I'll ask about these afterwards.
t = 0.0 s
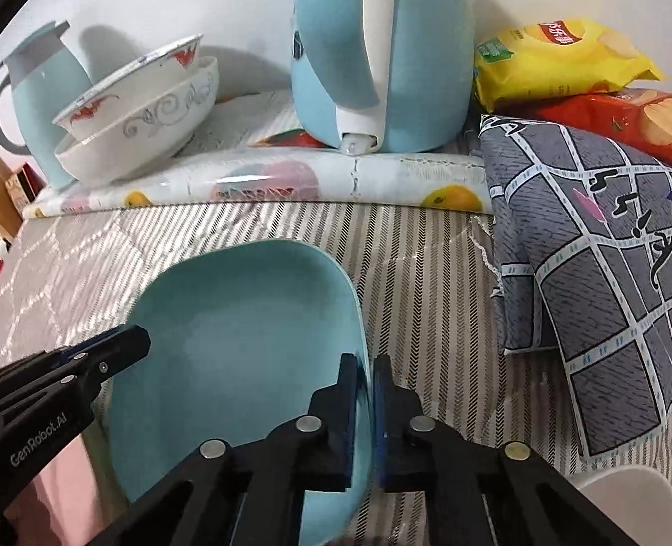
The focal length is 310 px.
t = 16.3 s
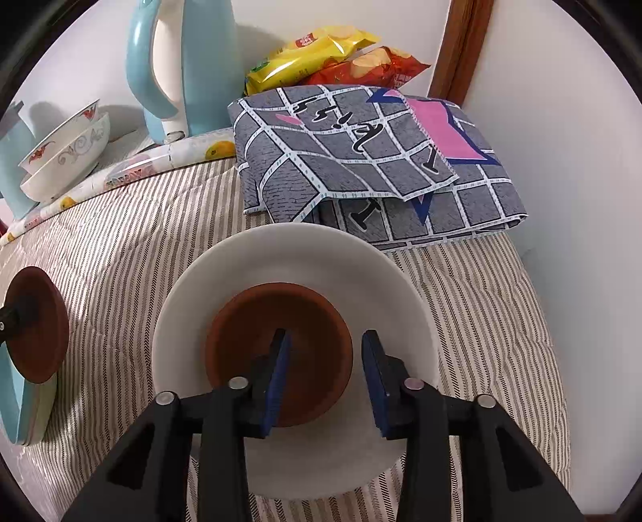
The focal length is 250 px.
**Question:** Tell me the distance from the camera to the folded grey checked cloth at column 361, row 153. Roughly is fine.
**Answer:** 7 inches

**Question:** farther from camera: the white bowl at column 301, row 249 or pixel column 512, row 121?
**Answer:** pixel column 512, row 121

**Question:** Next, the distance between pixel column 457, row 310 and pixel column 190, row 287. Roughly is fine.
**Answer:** 7 inches

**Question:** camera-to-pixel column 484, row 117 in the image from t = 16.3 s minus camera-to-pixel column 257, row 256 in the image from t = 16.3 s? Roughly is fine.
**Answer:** 7 inches

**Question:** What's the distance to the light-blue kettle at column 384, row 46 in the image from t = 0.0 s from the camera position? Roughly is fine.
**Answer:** 5 inches

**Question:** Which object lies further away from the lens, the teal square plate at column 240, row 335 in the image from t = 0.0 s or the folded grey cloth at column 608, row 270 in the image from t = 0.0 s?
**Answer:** the teal square plate

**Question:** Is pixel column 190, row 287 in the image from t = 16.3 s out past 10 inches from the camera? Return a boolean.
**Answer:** false

